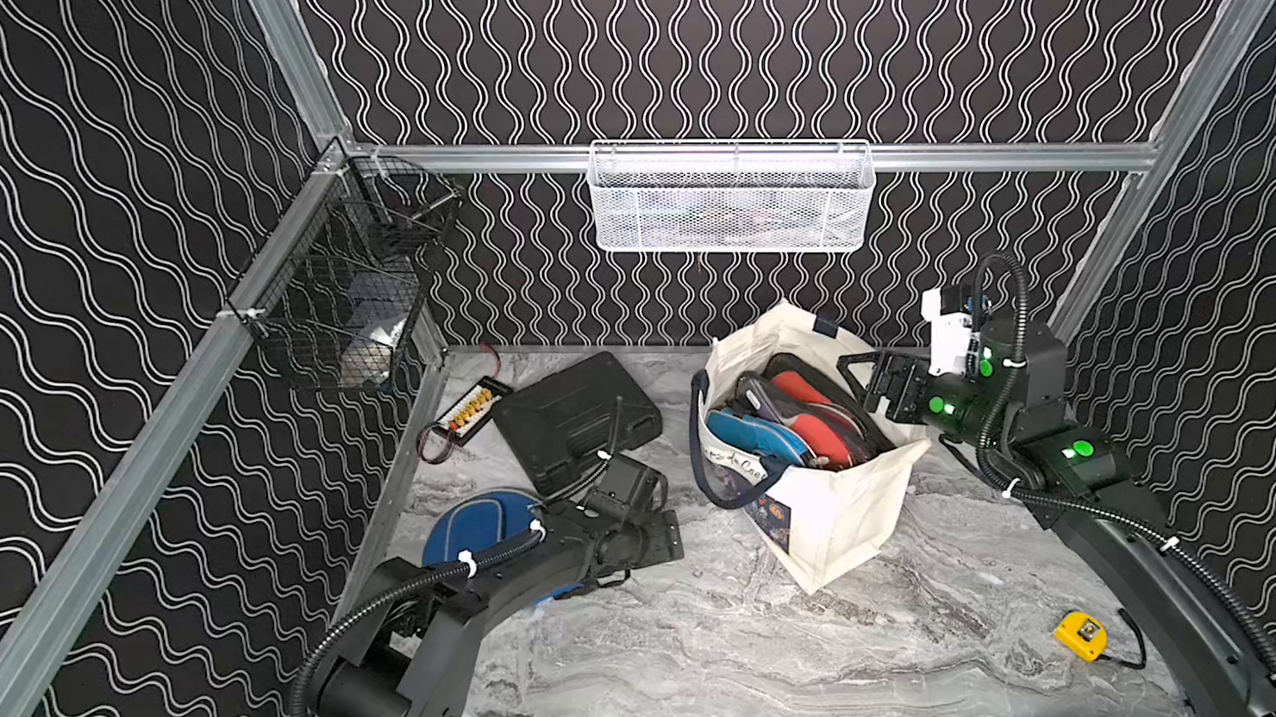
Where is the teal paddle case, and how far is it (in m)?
(740, 431), 0.955 m
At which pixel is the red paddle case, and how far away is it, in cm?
(833, 430), 87.8 cm
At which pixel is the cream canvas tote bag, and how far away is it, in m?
(785, 430), 0.878 m
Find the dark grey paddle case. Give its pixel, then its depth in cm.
(792, 384), 99.4 cm
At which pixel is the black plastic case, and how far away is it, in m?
(544, 423), 1.047 m
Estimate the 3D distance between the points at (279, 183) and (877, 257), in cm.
89.5
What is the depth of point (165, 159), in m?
0.645
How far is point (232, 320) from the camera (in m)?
0.704
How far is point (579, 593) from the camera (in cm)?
91.9
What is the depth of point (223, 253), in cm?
72.6
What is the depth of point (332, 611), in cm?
94.8
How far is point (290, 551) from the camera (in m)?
0.848
